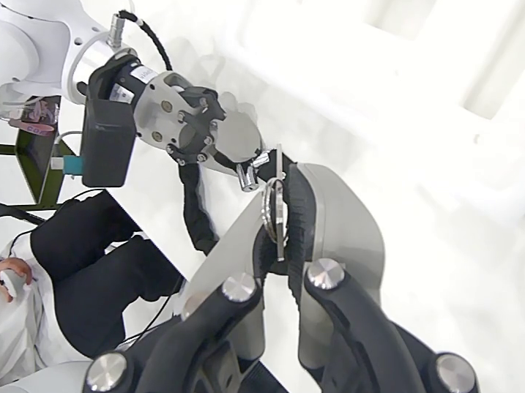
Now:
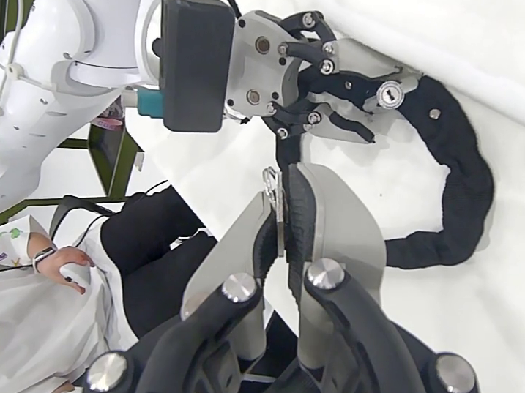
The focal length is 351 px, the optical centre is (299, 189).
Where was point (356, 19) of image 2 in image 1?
[252, 58]
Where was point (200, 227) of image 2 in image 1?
[136, 231]
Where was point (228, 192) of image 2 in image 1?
[156, 195]
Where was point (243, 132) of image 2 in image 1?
hidden
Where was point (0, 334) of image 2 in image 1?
out of view
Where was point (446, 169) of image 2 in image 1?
hidden
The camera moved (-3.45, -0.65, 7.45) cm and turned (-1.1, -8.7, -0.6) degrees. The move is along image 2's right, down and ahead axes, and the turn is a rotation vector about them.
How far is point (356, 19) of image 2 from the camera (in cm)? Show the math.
Same point in image 1: (252, 58)
Lens distortion: small
With the camera's turn undone = (252, 58) rotated by (1.1, 8.7, 0.6) degrees = (307, 51)
Shift in x = 307 - 356 = -49 px
Pixels from centre = 307 - 299 = 8 px
Depth = (focal length * move right - pixels from centre * move ahead) / shift = (351 * (-3.45) - 8 * 7.45) / (-49) = (-1210.95 - 59.6) / (-49) = -1270.55 / (-49) = 25.9 cm
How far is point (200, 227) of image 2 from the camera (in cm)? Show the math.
Same point in image 1: (136, 231)
Lens distortion: small
With the camera's turn undone = (136, 231) rotated by (1.1, 8.7, 0.6) degrees = (197, 221)
Shift in y = 221 - 227 = -6 px, too small to triangulate
Depth ≈ 88.8 cm
